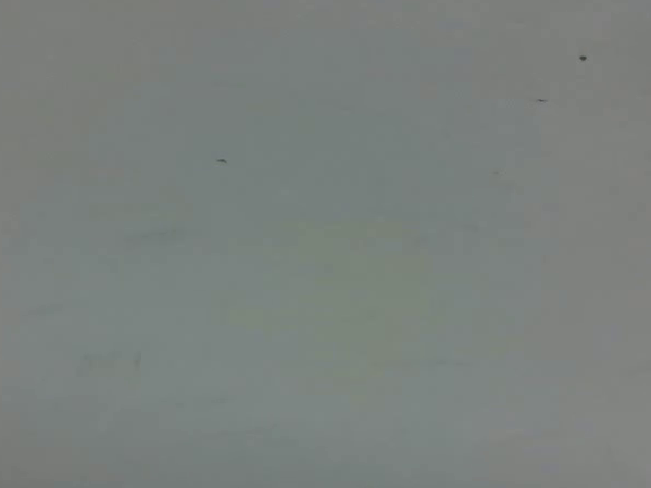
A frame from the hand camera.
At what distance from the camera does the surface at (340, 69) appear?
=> Maybe 0.435 metres.
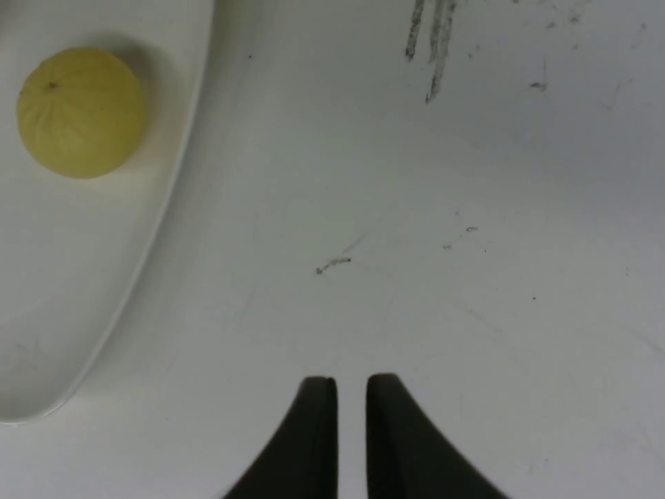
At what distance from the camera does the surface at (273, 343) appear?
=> Maybe 0.285 metres.
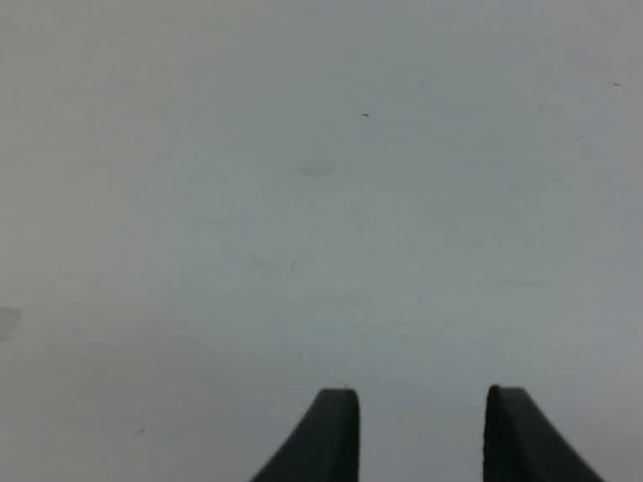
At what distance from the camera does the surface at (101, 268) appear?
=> Maybe 0.294 metres.
